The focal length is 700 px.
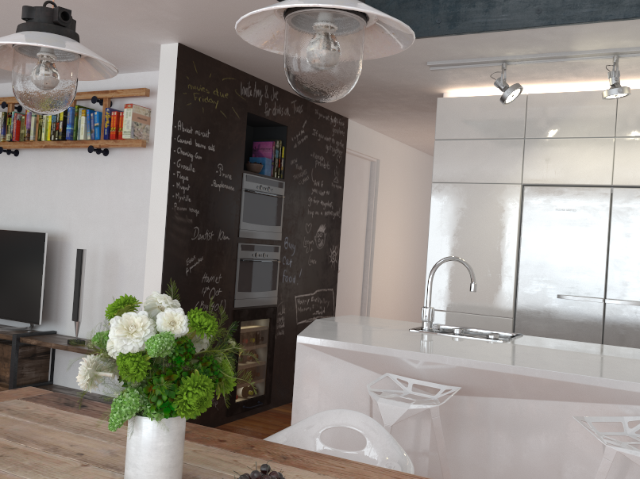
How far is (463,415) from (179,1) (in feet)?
8.02

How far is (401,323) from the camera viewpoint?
3977mm

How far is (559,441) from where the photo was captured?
2.89 metres

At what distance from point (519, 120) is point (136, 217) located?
110 inches

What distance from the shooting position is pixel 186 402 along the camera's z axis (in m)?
1.52

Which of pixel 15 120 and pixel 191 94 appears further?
pixel 15 120

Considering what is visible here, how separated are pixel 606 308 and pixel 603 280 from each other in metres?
0.18

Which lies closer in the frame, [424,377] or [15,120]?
[424,377]

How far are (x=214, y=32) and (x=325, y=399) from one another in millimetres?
2180

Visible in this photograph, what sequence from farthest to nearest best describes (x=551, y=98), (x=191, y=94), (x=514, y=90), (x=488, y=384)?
(x=551, y=98), (x=191, y=94), (x=514, y=90), (x=488, y=384)

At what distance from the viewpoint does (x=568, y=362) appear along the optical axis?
9.97 feet

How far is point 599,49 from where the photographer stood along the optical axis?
156 inches

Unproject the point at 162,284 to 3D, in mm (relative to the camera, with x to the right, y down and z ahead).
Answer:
(-970, 276, 4305)

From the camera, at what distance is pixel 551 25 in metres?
3.59

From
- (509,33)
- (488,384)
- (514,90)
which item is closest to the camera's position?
(488,384)

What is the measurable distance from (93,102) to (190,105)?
1.12 m

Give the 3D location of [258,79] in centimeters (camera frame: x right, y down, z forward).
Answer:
(-45, -117, 513)

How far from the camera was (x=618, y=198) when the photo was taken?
15.0 feet

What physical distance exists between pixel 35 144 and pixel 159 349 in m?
4.50

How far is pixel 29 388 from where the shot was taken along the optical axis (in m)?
2.46

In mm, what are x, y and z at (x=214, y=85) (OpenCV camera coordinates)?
(-701, -1028, 4665)

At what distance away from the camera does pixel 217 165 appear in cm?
474

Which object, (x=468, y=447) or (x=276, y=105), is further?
(x=276, y=105)
